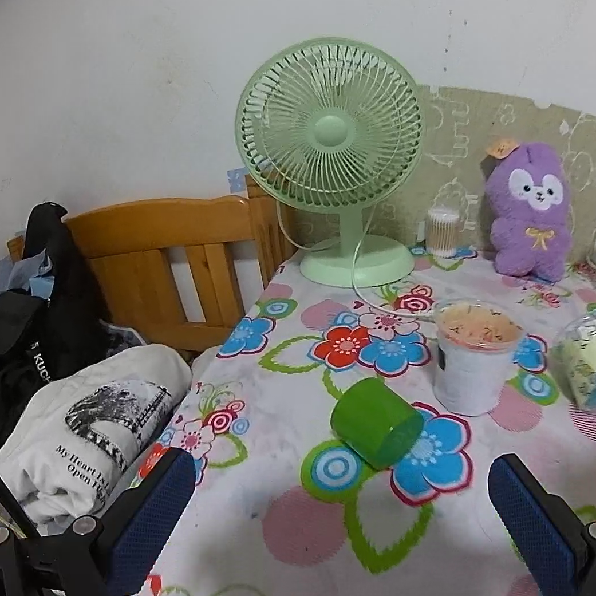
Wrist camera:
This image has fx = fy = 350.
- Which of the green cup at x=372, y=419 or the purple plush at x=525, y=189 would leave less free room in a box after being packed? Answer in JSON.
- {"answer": "the purple plush"}
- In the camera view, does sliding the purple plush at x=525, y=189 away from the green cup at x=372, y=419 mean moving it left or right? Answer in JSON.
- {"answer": "right"}
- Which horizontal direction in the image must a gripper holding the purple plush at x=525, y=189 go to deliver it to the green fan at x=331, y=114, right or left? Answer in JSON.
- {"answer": "left"}
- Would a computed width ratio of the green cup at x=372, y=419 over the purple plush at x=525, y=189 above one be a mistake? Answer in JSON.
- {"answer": "yes"}
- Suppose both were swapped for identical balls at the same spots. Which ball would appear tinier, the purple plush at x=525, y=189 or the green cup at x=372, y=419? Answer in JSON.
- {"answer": "the purple plush"}
